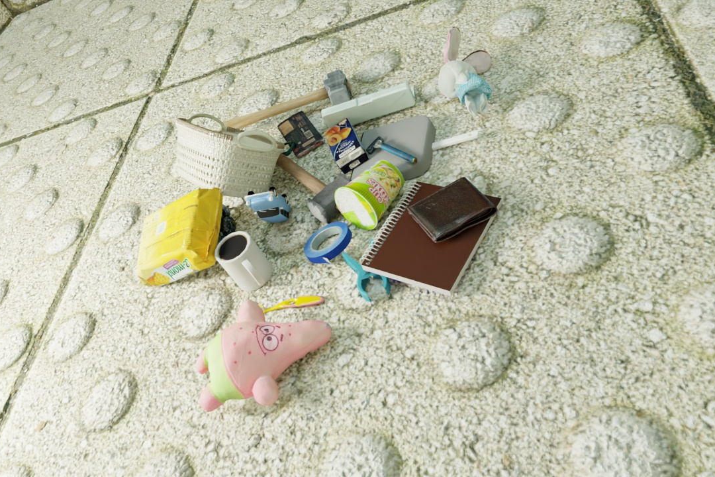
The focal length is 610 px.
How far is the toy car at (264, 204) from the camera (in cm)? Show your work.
Edge pixels: (246, 204), (289, 205)
Real size across the view ≈ 8.5 cm
Size in the image = sqrt((289 - 246)^2 + (205 - 204)^2) = 43 px
Depth = focal length * real size / size in the image = 610 * 8.5 / 43 = 120.6 cm
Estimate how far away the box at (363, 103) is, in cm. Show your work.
Edge pixels: (323, 122), (414, 92)
Real size across the view ≈ 20.9 cm
Size in the image = sqrt((414 - 323)^2 + (122 - 92)^2) = 96 px
Depth = focal length * real size / size in the image = 610 * 20.9 / 96 = 132.8 cm
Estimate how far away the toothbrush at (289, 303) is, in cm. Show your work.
Edge pixels: (263, 309), (324, 299)
Real size across the view ≈ 10.9 cm
Size in the image = sqrt((324 - 263)^2 + (309 - 299)^2) = 62 px
Depth = focal length * real size / size in the image = 610 * 10.9 / 62 = 107.2 cm
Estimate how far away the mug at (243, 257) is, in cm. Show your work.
Edge pixels: (224, 237), (264, 284)
Real size across the view ≈ 11.5 cm
Size in the image = sqrt((264 - 224)^2 + (284 - 237)^2) = 62 px
Depth = focal length * real size / size in the image = 610 * 11.5 / 62 = 113.1 cm
